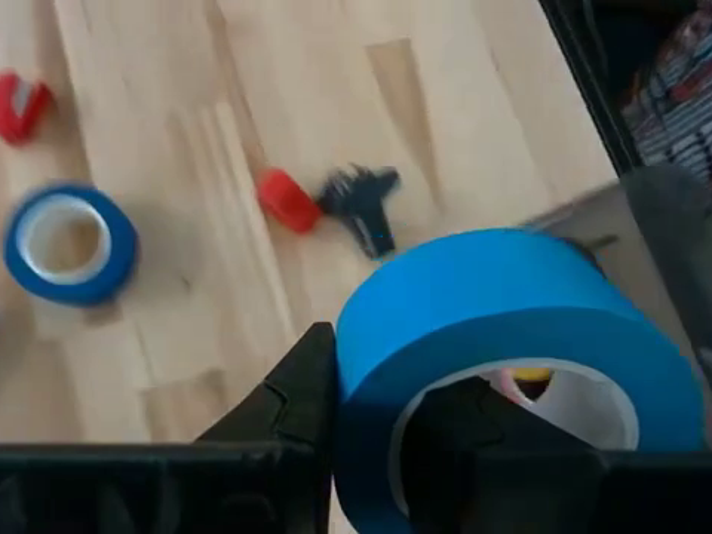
the spot at pixel (x=472, y=36) depth value: 13.2 inches
depth at the spot at pixel (x=476, y=460): 2.3 inches
the spot at pixel (x=383, y=67) z-depth: 12.5 inches
the spot at pixel (x=36, y=337) camera range: 9.4 inches
camera-to-spot at pixel (x=657, y=123) distance: 13.8 inches
sensor-to-spot at pixel (x=470, y=218) distance: 12.0 inches
depth at the spot at pixel (x=147, y=149): 10.8 inches
